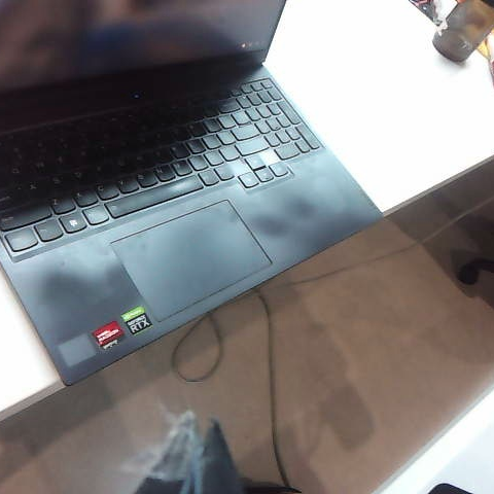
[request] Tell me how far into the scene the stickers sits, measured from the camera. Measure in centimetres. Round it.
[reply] 34 centimeters
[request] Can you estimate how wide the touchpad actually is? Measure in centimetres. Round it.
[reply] 7 centimeters
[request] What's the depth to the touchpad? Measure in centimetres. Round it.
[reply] 39 centimeters
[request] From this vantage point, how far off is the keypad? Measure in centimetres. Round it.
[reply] 42 centimeters
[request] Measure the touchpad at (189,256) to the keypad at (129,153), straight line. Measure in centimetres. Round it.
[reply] 11 centimeters
